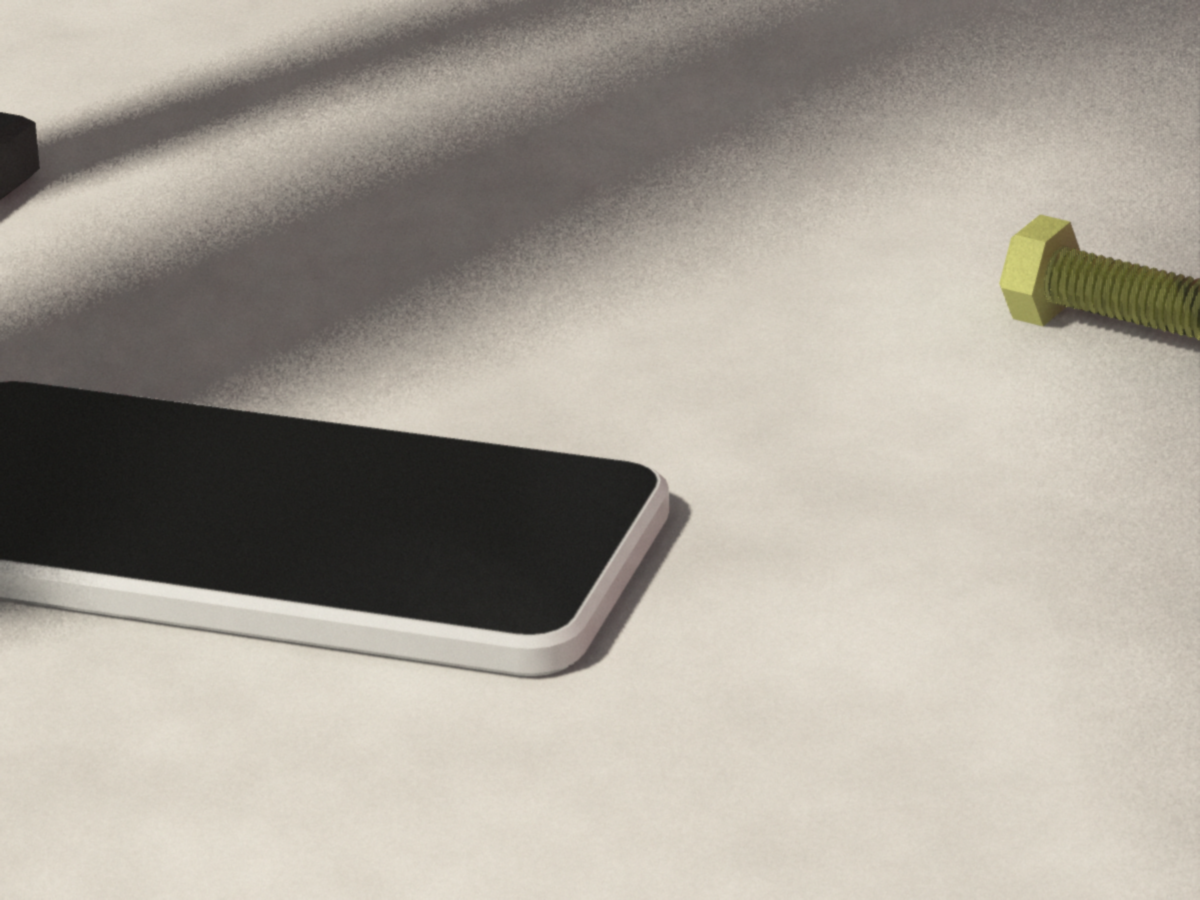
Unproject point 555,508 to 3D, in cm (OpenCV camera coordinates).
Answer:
(-0.8, 1.1, 80.7)

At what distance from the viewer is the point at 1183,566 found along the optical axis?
799mm

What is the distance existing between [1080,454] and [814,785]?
0.412 feet

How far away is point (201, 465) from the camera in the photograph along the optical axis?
82.4 centimetres

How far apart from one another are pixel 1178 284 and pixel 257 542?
194 mm

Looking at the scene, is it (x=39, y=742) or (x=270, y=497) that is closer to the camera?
(x=39, y=742)

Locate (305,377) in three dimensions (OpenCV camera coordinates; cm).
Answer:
(-5.8, -1.4, 87.2)

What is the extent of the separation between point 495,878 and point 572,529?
0.100 meters

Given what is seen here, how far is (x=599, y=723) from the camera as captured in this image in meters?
0.757

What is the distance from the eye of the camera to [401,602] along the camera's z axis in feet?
2.553

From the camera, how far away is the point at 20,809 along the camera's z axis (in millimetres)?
738

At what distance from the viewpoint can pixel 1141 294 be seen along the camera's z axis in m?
0.869

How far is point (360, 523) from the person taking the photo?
803 mm

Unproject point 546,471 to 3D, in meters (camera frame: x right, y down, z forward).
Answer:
(-0.010, 0.004, 0.819)

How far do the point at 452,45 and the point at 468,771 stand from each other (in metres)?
0.308

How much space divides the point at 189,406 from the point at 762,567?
0.119m

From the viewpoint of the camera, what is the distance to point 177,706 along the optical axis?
30.13 inches

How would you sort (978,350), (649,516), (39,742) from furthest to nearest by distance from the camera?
(978,350) → (649,516) → (39,742)

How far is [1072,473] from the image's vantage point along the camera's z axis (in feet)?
2.725

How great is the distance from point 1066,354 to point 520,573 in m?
0.143

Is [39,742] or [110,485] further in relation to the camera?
[110,485]

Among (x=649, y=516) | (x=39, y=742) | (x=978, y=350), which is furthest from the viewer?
(x=978, y=350)

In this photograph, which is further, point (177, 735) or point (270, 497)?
point (270, 497)
